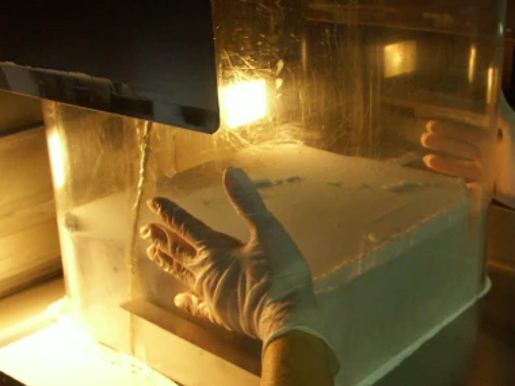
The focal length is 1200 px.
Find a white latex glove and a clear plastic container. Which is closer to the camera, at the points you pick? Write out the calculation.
White latex glove: at (237, 267), depth ≈ 94.9 cm
Clear plastic container: at (309, 155), depth ≈ 110.8 cm
Depths: 94.9 < 110.8
Closer: white latex glove
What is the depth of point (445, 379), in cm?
112.9
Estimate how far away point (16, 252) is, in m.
1.223
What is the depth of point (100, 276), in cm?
110.1
